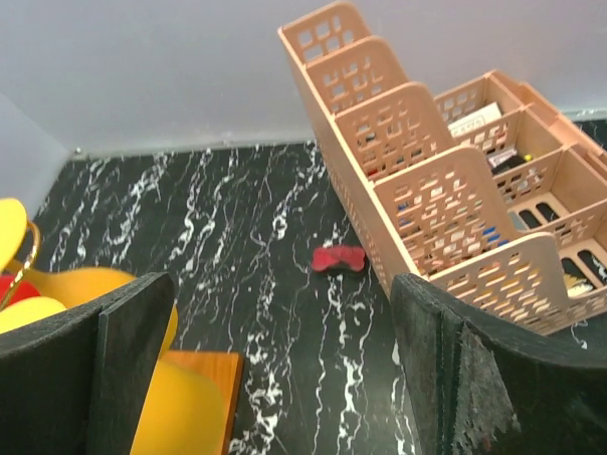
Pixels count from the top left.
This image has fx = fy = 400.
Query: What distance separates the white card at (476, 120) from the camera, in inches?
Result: 22
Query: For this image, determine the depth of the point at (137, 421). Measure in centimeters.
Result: 12
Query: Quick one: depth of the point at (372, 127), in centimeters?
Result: 35
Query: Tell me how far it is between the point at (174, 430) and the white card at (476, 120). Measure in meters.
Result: 0.53
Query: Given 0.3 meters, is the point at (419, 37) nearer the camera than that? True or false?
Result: false
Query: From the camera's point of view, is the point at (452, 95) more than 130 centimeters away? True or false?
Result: false
